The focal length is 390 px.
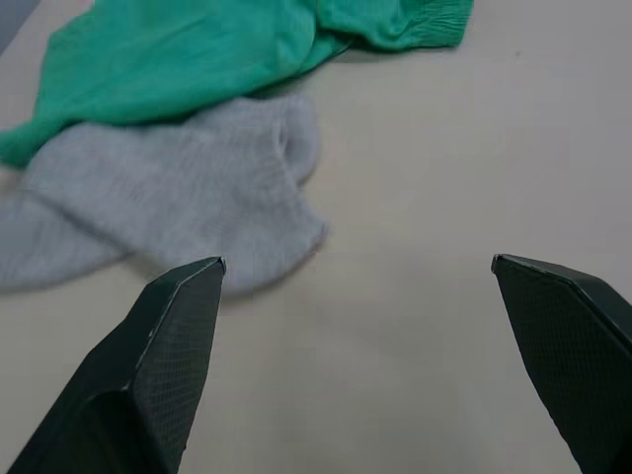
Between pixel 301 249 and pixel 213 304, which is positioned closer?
pixel 213 304

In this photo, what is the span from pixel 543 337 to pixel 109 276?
0.575 ft

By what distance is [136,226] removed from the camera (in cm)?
18.5

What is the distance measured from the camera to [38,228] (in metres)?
0.207

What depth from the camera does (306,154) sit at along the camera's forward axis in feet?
0.667

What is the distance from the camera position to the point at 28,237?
20.5cm

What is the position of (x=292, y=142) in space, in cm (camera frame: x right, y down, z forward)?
(-1.3, -5.0, 21.1)

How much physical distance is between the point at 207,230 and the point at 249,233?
0.019 m

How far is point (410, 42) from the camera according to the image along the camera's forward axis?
248 mm

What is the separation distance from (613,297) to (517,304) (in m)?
0.023

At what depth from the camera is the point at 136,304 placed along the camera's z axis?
69mm

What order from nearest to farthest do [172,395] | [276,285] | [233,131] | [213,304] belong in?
1. [172,395]
2. [213,304]
3. [276,285]
4. [233,131]

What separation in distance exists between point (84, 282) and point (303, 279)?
0.107 m

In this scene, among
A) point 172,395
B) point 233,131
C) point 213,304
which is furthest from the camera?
point 233,131

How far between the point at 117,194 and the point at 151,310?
155 mm

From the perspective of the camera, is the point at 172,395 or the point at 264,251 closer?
the point at 172,395

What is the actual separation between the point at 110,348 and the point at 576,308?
0.079 metres

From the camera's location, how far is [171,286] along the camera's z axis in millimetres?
73

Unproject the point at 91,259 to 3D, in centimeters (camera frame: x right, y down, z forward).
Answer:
(-10.8, 1.1, 18.6)

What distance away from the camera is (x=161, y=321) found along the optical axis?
6.5 centimetres

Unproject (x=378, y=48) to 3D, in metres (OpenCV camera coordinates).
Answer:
(0.043, -0.129, 0.267)

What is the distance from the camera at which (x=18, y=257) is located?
19.9cm

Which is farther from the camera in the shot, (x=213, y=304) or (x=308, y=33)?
(x=308, y=33)
